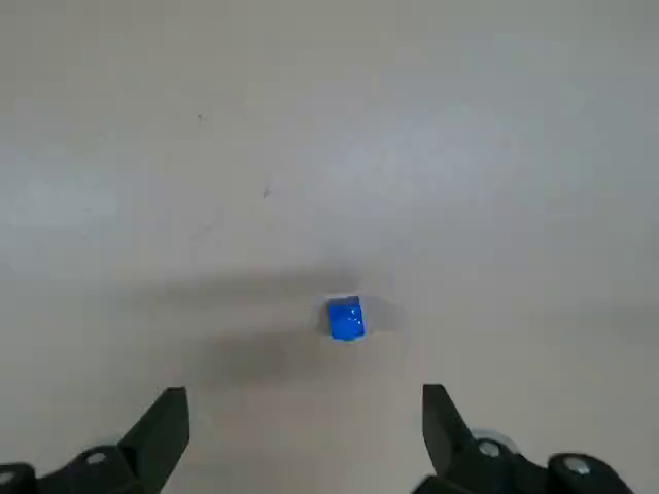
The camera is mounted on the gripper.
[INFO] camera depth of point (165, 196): 396 mm
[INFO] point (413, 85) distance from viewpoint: 382 mm
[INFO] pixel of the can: Not in frame
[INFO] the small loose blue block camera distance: 356 mm
